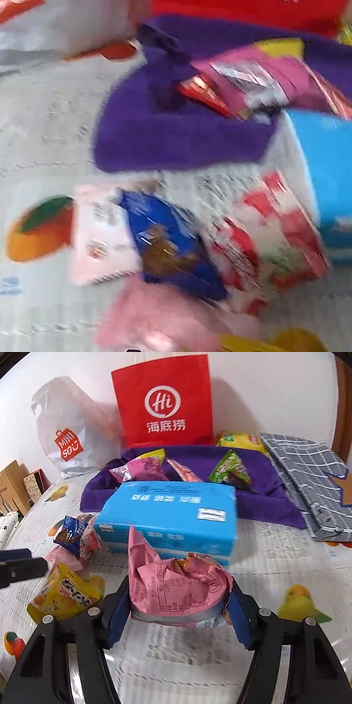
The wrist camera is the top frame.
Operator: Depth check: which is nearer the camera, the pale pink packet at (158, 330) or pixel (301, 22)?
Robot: The pale pink packet at (158, 330)
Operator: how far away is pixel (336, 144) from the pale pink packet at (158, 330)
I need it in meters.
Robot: Around 0.139 m
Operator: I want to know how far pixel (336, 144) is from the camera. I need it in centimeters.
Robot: Around 17.7 cm
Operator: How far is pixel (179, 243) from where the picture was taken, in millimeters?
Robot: Around 165 mm
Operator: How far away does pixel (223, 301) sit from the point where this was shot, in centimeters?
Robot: Around 16.1 cm
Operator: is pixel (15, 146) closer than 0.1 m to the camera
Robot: No
